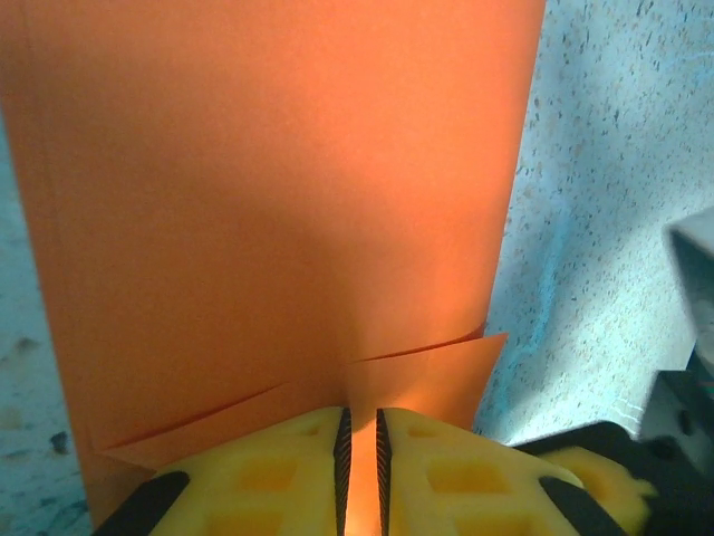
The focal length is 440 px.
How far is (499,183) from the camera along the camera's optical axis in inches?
4.27

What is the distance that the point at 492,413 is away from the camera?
0.15m

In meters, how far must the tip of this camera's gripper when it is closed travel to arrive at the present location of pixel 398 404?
0.01

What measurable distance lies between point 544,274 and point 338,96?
10.4 cm

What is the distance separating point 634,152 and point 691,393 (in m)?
0.10

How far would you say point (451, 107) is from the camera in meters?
0.09

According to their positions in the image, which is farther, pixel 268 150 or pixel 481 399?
pixel 481 399

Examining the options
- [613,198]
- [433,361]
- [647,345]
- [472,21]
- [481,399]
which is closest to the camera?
[472,21]

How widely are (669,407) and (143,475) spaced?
0.434 feet

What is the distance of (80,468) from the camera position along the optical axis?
0.06 meters

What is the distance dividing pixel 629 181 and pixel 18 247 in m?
0.20

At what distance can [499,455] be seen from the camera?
0.224 feet

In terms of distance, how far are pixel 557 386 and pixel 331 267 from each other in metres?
0.15

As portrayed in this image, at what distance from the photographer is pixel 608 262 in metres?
0.19

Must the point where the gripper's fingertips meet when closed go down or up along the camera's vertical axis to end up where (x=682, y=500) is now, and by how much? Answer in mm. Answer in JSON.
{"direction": "down", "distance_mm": 18}

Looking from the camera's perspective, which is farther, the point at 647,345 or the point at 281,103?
the point at 647,345

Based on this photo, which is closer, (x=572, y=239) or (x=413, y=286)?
(x=413, y=286)

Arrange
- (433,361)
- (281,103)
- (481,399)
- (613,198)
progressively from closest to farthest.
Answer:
(281,103), (433,361), (481,399), (613,198)

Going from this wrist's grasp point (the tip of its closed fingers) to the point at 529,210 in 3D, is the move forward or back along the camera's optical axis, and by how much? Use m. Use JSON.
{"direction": "forward", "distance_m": 0.031}

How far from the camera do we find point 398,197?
85 mm

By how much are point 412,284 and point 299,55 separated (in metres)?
0.05

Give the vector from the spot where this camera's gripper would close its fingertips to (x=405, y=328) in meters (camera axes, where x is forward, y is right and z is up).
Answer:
(0.005, 0.010, 0.020)

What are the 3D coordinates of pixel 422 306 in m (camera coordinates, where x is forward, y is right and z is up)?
(0.100, 0.015, -0.009)

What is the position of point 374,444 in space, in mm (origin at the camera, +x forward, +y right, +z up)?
(103, 4, -42)

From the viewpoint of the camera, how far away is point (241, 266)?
0.219 ft

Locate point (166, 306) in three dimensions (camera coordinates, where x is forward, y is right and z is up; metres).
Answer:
(0.061, -0.027, -0.005)

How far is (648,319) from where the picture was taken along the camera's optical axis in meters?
0.27
